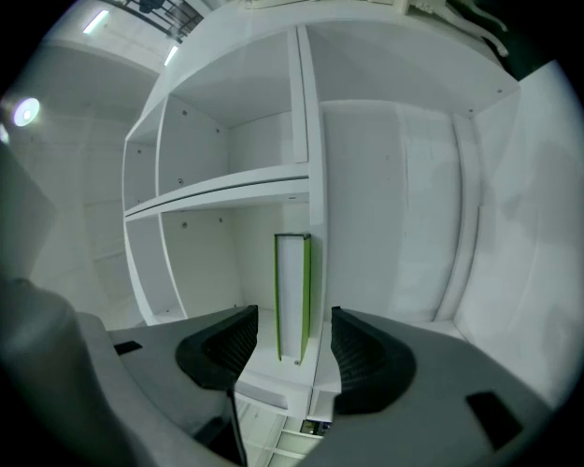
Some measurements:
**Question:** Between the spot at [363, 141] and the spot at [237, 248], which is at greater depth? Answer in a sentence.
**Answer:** The spot at [237, 248] is further away.

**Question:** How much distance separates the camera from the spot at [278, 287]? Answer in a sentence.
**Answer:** I'd say 5.5 in.

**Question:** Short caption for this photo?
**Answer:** Gripper facing a white shelf unit

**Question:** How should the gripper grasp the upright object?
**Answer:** Pinch it gently from both sides

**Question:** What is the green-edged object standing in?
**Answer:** A white shelf compartment

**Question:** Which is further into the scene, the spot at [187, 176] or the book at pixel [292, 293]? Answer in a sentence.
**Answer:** The spot at [187, 176] is deeper.

